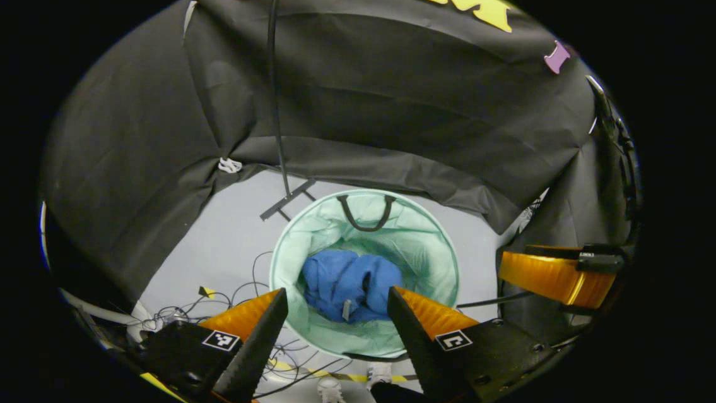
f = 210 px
In three-dimensional space, how far apart are the floor at pixel x=223, y=239 and the point at x=447, y=84? Measure in inches.
43.9 inches
How do the point at x=447, y=84 and the point at x=260, y=235 compare, which is closer to the camera?
The point at x=447, y=84
Check if the point at x=410, y=102 is closer to camera than the floor at pixel x=223, y=239.
Yes
